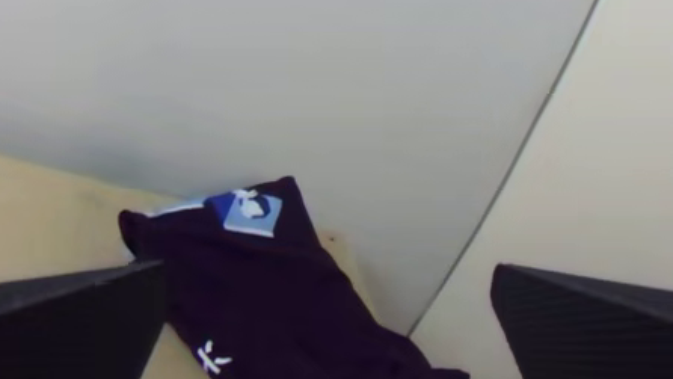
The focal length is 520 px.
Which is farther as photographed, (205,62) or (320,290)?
(205,62)

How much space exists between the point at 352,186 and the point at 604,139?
18.32 inches

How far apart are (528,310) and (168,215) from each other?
0.39 meters

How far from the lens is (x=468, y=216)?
82.9cm

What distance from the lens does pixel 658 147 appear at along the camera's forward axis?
887mm

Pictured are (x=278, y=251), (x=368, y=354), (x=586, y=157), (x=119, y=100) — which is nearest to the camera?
(x=368, y=354)

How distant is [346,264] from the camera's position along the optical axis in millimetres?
604

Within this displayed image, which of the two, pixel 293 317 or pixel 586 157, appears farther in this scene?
pixel 586 157

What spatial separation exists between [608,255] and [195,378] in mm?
957

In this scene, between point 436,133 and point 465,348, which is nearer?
point 436,133

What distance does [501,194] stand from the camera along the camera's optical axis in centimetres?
81.9

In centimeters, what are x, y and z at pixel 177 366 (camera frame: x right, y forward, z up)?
(-12.8, 39.0, -14.5)

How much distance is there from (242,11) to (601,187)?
72.5cm

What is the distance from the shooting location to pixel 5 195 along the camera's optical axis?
45.4cm

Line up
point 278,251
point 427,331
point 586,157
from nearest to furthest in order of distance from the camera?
point 278,251 → point 586,157 → point 427,331

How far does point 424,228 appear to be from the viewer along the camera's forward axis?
32.12 inches

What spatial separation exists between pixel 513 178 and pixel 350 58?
360mm

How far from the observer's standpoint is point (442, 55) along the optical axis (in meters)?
0.65

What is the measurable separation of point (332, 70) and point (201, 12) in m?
0.17

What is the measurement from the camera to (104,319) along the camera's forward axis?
79mm

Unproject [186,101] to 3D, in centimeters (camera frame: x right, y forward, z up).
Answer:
(-17.7, 58.7, 10.1)

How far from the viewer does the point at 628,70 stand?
2.467 feet

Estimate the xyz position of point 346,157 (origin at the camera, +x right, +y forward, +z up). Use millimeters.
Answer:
(13, 696, 42)
